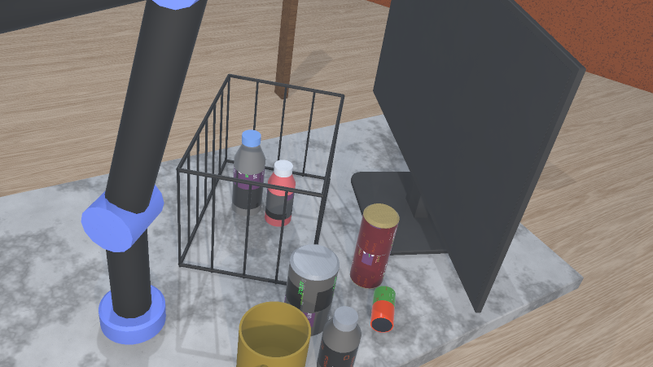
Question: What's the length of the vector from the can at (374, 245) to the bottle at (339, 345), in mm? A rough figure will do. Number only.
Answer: 174

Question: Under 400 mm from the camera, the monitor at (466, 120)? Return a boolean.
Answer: false

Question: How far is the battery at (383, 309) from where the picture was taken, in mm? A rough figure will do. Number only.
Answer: 866

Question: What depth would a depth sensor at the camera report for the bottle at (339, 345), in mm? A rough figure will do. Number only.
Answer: 756

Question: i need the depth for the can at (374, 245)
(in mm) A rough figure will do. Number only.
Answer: 878

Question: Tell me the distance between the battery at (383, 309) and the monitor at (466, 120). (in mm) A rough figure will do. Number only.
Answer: 292

